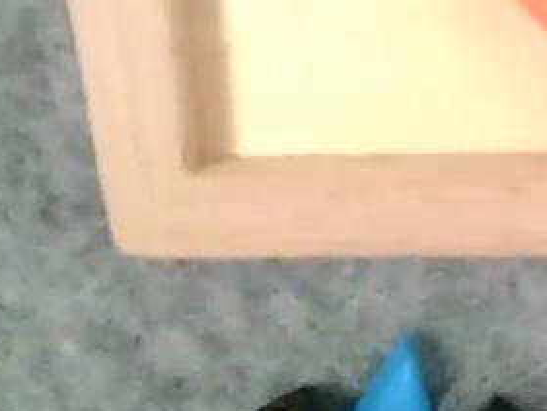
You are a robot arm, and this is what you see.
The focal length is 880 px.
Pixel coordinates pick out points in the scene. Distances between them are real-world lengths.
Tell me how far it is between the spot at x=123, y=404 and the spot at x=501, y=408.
About 0.051 meters.
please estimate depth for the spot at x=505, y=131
About 0.099 meters.
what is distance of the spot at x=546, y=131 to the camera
About 0.098 meters.
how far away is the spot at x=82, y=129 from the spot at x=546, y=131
About 0.054 meters.
